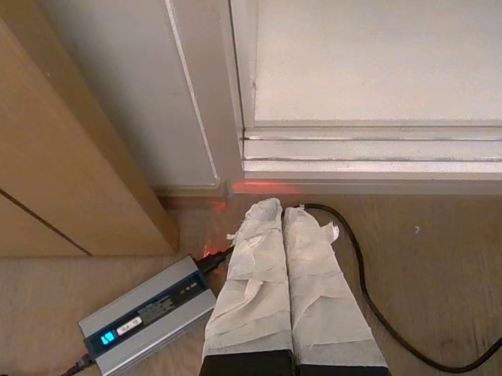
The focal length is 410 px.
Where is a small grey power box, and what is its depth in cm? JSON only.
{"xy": [152, 314], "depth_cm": 67.4}
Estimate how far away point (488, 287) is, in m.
0.704
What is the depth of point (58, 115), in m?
0.363
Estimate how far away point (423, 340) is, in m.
0.681
